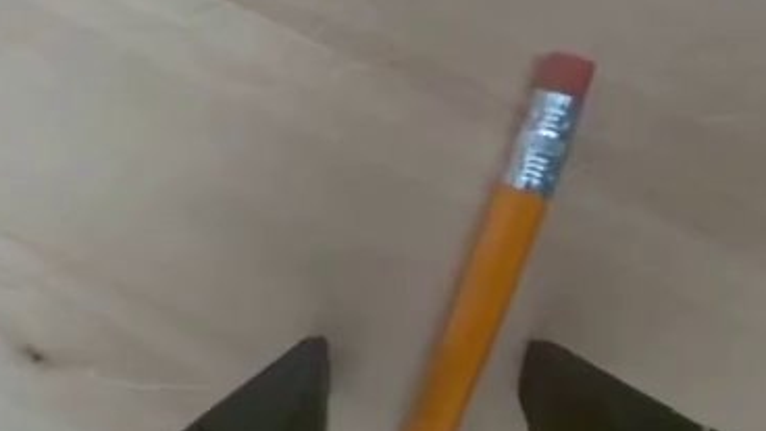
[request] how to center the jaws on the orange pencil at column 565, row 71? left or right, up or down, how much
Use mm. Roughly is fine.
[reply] Right 14 mm, up 46 mm
